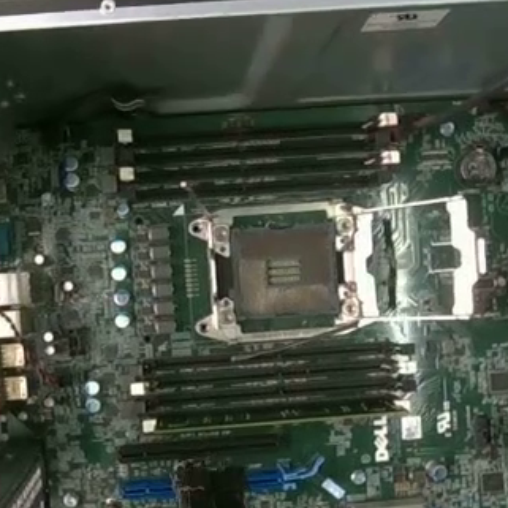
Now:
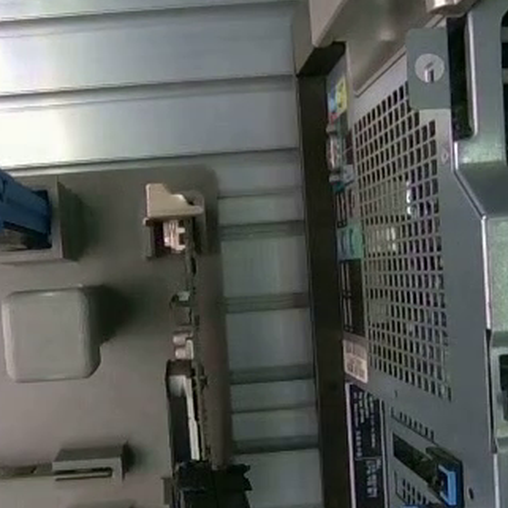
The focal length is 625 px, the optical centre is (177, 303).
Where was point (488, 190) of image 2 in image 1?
out of view
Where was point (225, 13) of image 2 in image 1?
out of view
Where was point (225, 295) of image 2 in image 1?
out of view
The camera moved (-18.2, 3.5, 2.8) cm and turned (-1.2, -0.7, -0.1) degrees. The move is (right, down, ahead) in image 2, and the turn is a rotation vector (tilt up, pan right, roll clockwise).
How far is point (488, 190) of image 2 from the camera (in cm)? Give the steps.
In image 1: out of view, so can't triangulate
Depth ≈ 18.0 cm
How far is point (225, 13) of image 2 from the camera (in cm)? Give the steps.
In image 1: out of view, so can't triangulate
Depth ≈ 33.2 cm
